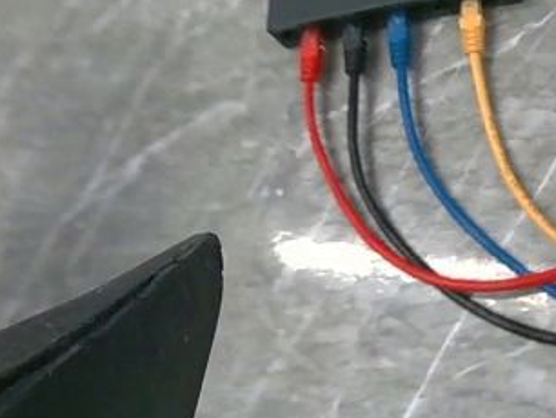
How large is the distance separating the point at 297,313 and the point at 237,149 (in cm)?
11.8

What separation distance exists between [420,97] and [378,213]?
0.243ft

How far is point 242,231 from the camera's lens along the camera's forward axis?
44.9 cm

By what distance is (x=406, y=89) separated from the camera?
40.1 centimetres

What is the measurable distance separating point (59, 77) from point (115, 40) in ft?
0.181

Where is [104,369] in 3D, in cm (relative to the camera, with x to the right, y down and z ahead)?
(-2.3, 2.1, 10.3)

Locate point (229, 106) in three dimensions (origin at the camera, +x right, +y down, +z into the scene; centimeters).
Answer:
(-3.1, -6.8, 48.3)

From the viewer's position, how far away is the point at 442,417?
35.4 centimetres

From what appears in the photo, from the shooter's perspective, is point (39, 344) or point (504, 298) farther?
point (504, 298)

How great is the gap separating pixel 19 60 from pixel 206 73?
7.55 inches

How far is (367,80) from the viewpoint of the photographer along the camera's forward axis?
0.432m

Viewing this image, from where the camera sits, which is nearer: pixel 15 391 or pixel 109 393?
pixel 15 391

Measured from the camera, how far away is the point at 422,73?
16.24 inches

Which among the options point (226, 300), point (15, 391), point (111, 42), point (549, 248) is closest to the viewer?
point (15, 391)

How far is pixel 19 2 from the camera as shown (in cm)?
63.5

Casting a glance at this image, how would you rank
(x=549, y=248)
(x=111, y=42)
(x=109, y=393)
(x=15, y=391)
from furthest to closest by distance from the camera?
(x=111, y=42) > (x=549, y=248) > (x=109, y=393) > (x=15, y=391)

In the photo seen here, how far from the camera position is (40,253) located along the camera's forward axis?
1.753 ft

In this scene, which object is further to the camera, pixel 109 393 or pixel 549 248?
pixel 549 248

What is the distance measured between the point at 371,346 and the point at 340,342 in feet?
0.061

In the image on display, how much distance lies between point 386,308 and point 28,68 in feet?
1.220

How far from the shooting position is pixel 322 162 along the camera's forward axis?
419 millimetres

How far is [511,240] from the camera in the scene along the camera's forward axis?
1.174 ft

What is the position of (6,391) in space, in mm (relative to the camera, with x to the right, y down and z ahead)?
(-28, 19, 82)
